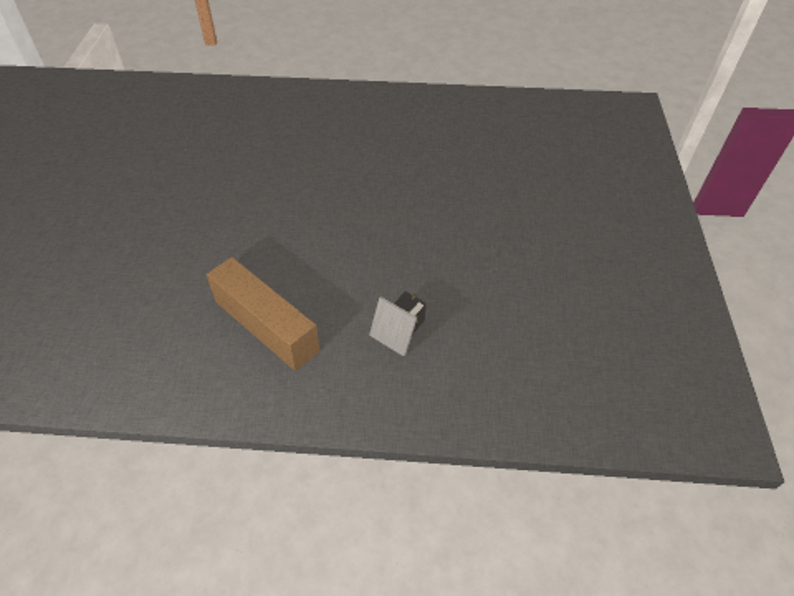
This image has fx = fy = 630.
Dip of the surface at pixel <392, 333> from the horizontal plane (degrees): 68°
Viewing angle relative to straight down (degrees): 38°
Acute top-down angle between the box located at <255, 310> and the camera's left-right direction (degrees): 42°
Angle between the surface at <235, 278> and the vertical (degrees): 90°
